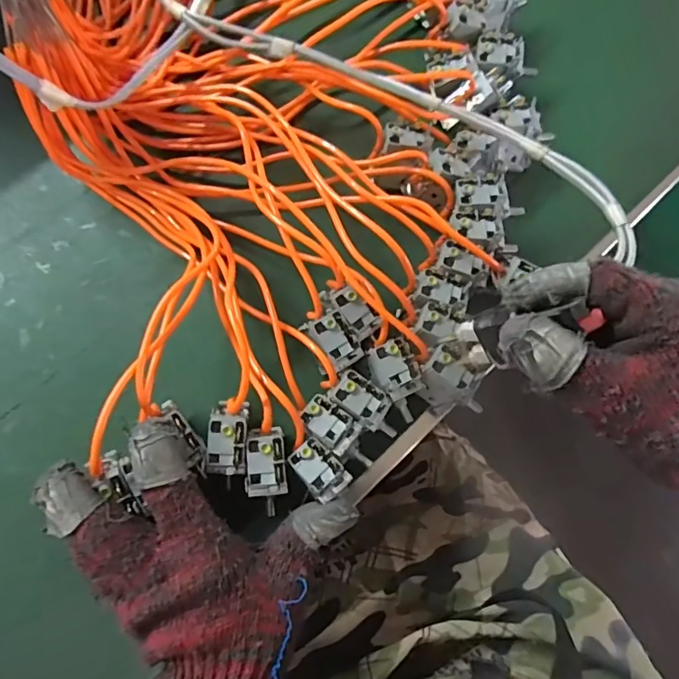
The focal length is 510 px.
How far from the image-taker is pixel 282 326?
34.4cm

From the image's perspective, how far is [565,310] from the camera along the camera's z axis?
0.866ft

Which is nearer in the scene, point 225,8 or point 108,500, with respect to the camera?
point 108,500

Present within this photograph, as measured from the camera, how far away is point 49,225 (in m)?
0.39

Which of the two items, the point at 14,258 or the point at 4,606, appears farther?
the point at 4,606

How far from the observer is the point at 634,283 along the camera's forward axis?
0.25m

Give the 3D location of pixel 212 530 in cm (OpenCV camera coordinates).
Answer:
(-7.2, 10.8, 28.6)

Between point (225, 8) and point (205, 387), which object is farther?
point (225, 8)

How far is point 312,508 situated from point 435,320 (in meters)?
0.14

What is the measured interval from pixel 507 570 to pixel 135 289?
36.6 cm

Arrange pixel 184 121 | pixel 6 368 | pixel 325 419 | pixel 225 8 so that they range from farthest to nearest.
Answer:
pixel 225 8 → pixel 184 121 → pixel 6 368 → pixel 325 419

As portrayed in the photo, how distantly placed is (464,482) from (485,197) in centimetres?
24.8

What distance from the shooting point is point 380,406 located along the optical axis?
0.33 meters

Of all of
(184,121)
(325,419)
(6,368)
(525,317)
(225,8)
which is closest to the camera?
(525,317)

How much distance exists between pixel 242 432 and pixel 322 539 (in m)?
0.08

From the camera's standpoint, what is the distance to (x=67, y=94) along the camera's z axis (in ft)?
1.04

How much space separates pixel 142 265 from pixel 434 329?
0.749 feet

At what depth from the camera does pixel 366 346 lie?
0.35 m

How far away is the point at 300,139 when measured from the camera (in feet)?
1.22

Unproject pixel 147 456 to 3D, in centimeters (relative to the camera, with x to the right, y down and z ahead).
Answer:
(-10.7, 6.6, 28.4)

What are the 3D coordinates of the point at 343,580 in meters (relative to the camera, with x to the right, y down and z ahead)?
(0.003, 0.189, 0.398)

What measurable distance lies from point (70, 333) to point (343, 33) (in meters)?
0.34

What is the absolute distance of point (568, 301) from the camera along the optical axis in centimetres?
26.2
